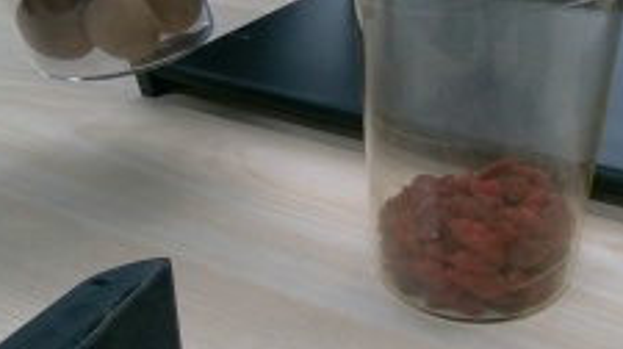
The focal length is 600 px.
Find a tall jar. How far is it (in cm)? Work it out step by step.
Pixel: (485, 117)
Endpoints: (366, 114), (605, 114)
Size in the image = 605 - 366 = 239 px
Real size: about 6.1 cm
Distance = focal length * real size / size in the image = 600 * 6.1 / 239 = 15.3 cm
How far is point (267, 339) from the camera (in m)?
0.173
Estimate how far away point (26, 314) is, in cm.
18.4
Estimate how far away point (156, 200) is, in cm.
23.2
